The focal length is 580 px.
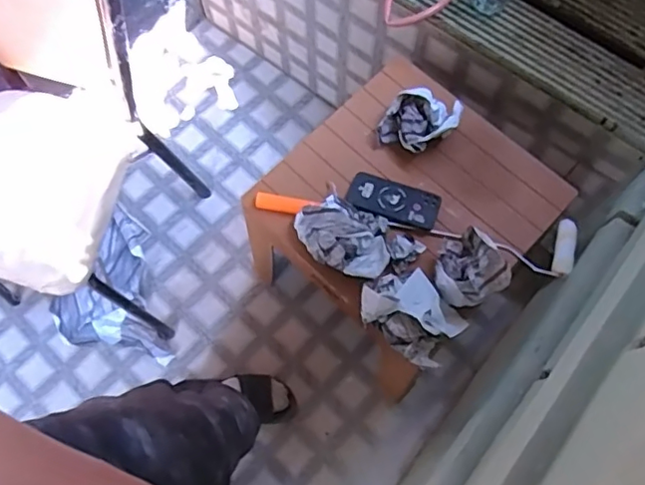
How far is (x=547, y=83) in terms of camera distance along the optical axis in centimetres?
108.9

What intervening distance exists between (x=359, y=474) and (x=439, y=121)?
33.70 inches

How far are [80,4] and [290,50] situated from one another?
2.574 ft

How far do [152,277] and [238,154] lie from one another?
0.433 meters

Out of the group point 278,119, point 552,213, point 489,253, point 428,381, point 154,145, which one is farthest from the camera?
point 278,119

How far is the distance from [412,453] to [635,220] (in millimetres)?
756

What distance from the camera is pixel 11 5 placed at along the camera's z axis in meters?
0.973

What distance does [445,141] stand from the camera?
3.718ft

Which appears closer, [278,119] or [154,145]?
[154,145]

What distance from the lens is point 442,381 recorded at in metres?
1.454

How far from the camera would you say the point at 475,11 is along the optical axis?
112.2cm

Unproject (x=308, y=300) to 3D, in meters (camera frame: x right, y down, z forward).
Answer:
(-0.037, 0.154, 1.532)

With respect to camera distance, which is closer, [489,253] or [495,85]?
[489,253]

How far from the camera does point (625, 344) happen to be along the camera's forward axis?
624 millimetres

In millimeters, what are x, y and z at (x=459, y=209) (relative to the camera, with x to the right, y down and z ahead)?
(259, -63, 1100)

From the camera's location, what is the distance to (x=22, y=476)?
0.323 m

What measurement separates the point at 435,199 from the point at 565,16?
1.435 feet

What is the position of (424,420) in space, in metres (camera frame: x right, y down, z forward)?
(0.249, 0.437, 1.425)

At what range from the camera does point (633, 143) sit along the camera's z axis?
3.399ft

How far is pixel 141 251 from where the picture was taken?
1.526 m

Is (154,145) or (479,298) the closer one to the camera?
(479,298)

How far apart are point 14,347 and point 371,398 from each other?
904 millimetres

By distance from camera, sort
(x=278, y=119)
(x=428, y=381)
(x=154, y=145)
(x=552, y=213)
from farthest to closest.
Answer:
(x=278, y=119)
(x=428, y=381)
(x=154, y=145)
(x=552, y=213)
